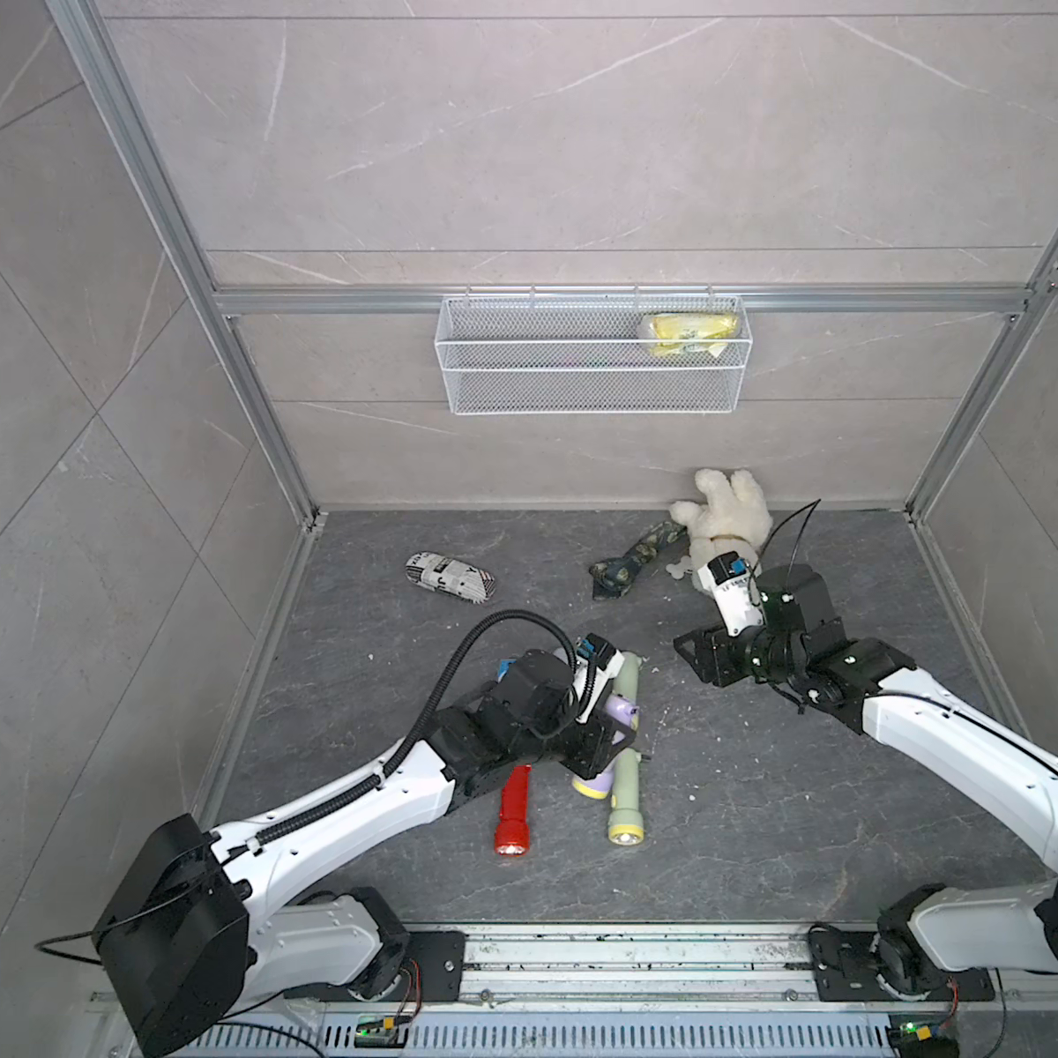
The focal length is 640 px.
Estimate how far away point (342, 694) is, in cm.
98.3
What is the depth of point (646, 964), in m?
0.764
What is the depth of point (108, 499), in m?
0.763
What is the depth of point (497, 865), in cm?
83.1
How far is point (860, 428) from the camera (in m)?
1.139
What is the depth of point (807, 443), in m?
1.159
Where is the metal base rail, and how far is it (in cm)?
(533, 992), 74.4 cm
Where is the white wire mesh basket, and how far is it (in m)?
(637, 356), 0.913 m
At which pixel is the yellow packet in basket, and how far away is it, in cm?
(678, 332), 86.3 cm
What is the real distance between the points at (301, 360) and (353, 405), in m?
0.105
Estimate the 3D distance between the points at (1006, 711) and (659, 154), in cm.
96.4
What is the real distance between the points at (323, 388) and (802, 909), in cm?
104.6
